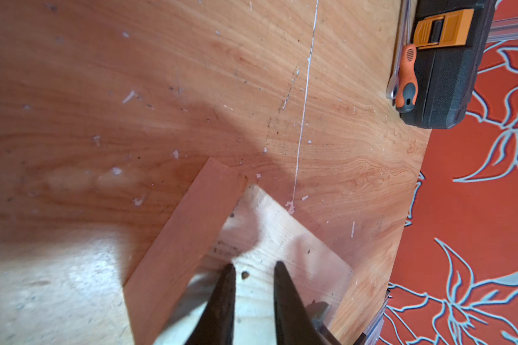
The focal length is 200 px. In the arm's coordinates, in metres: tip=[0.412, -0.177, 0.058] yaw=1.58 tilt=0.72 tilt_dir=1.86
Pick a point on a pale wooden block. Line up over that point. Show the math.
Pale wooden block: at (272, 230)
Where the gripper would land: (246, 266)
Error right in the picture ≈ 0.018 m
Error up in the picture ≈ 0.011 m
Picture right, in the arm's axes = (cos(yaw), sin(yaw)) = (cos(1.58), sin(1.58)) = (-0.009, 1.000)
Picture up, in the arm's axes = (-sin(yaw), cos(yaw)) = (-1.000, -0.009)
Move = error right * picture right + error up * picture up = 0.018 * (-0.009, 1.000) + 0.011 * (-1.000, -0.009) = (-0.011, 0.018) m
New position = tip + move = (0.412, -0.177) + (-0.011, 0.018) = (0.401, -0.159) m
Length of the move = sqrt((-0.011)^2 + 0.018^2) = 0.021 m
Lined up before the move (within 0.02 m)? 0.021 >= 0.02, so no
